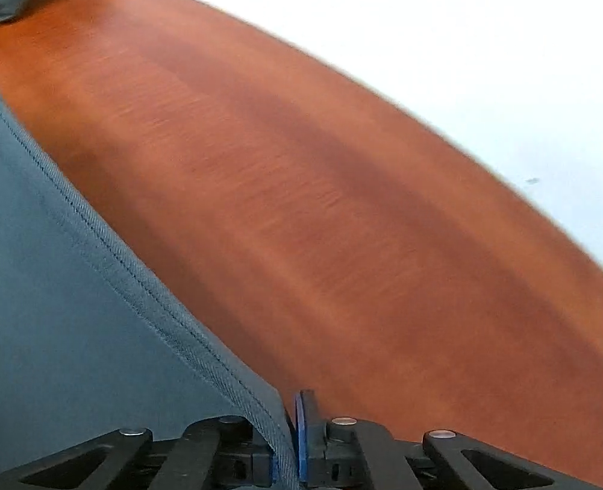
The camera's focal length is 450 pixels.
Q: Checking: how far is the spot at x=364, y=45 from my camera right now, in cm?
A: 42.2 cm
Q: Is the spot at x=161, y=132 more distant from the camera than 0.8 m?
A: no
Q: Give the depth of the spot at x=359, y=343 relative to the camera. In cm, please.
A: 25.9 cm
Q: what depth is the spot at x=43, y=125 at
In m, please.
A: 0.332 m
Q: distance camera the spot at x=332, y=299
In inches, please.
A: 10.8 in
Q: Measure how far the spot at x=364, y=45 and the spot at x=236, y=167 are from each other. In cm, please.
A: 20.5 cm
